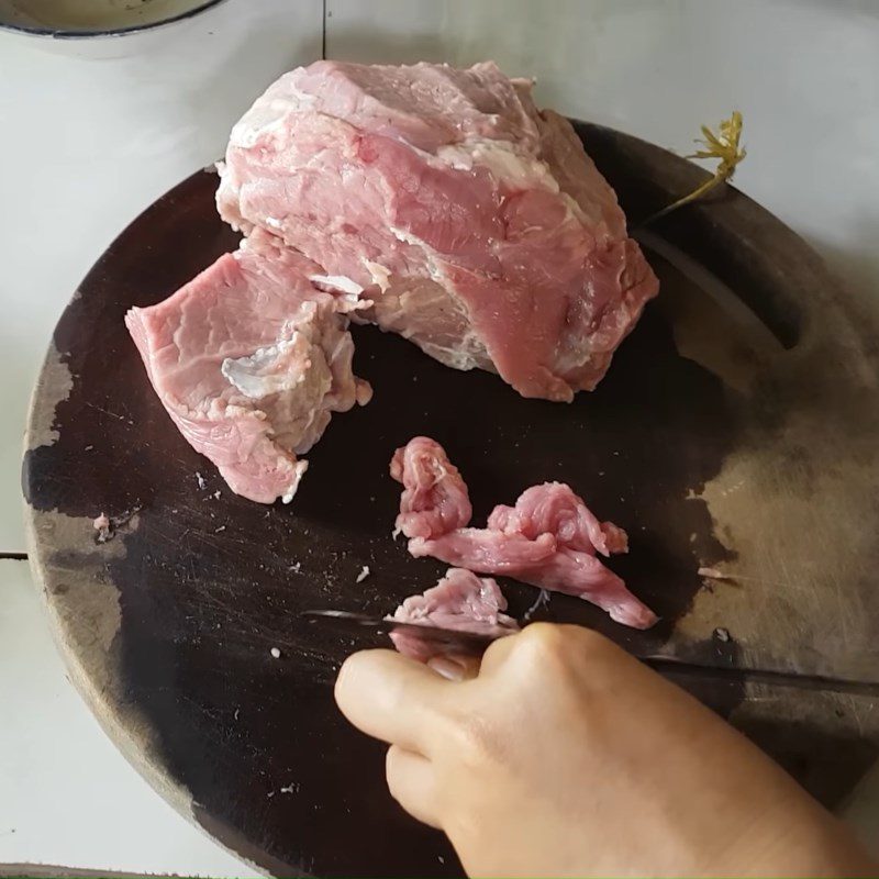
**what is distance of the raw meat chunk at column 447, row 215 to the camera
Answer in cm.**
59.1 cm

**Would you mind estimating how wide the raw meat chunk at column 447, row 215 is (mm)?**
119 mm

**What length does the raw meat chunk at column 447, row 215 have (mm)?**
185 mm

